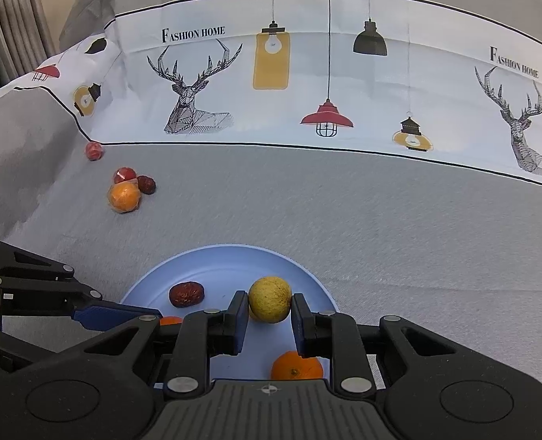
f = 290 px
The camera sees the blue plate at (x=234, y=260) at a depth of 11 inches.
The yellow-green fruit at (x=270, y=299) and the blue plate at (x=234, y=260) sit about 5 inches from each other.
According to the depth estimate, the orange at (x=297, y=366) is 7 inches from the camera.
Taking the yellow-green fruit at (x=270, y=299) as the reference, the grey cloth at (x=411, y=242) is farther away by 6 inches.
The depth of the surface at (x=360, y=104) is 17 inches.
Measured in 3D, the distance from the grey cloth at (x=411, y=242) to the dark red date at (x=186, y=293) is 9 inches.
